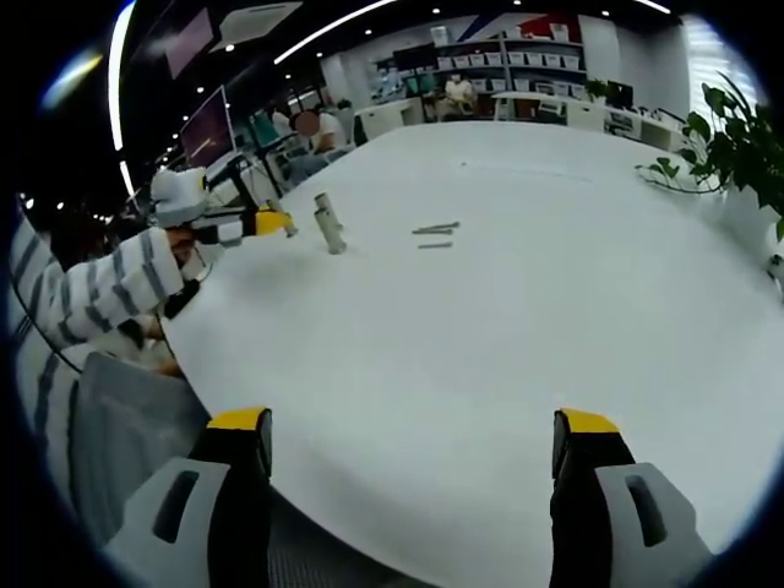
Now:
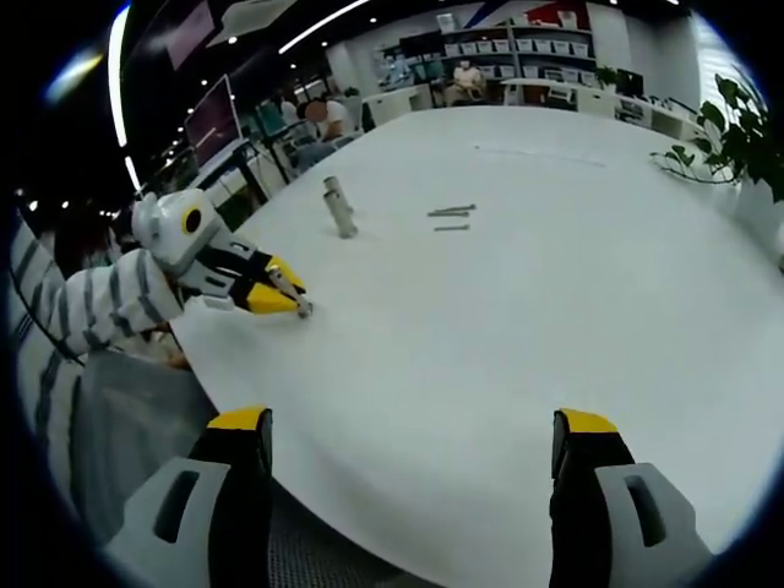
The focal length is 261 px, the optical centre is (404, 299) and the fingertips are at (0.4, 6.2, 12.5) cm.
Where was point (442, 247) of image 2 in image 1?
[428, 263]
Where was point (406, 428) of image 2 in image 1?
[395, 435]
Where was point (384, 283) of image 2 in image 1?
[370, 299]
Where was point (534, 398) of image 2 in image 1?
[525, 407]
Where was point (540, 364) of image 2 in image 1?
[527, 374]
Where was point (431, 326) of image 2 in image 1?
[415, 339]
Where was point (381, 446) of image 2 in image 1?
[373, 452]
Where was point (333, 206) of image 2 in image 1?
[323, 223]
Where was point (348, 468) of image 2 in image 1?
[346, 471]
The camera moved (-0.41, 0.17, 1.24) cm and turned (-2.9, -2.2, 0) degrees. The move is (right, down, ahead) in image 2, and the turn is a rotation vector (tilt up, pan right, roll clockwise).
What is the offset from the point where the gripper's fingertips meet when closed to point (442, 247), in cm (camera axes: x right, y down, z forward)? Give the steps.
Same point in image 1: (428, 263)
Lens distortion: small
Without the rotation = (428, 263) rotated by (2.9, 2.2, 0) degrees = (438, 249)
Parallax in x = 438 - 442 = -4 px, too small to triangulate
Estimated depth ~ 26.7 cm
Right of the camera ~ 4.0 cm
Down from the camera ~ -5.5 cm
Offset = (right, down, depth) - fingertips = (4.0, -5.5, 26.7) - (0.4, 6.2, 12.5) = (3.6, -11.7, 14.2) cm
Is that point where the fingertips would close? no
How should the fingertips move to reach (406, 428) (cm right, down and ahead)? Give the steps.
Same point in image 1: (395, 435)
Lens distortion: too large to triangulate
Estimated depth ~ 15.9 cm
Right of the camera ~ 0.1 cm
Down from the camera ~ 8.6 cm
Offset = (right, down, depth) - fingertips = (0.1, 8.6, 15.9) - (0.4, 6.2, 12.5) = (-0.3, 2.4, 3.4) cm
Is that point where the fingertips would close? no
